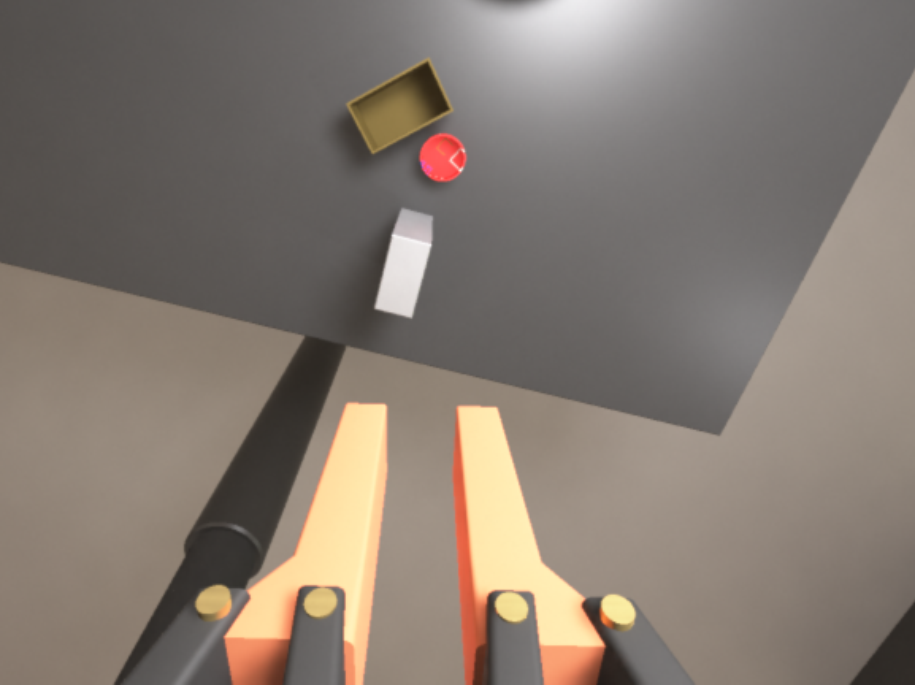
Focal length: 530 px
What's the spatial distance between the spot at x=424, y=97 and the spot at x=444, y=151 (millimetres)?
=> 47 millimetres
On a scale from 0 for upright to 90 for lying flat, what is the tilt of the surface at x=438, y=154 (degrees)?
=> 90 deg
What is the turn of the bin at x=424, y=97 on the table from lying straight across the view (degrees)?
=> 26 deg
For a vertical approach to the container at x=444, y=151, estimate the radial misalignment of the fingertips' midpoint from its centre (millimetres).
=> 41 millimetres
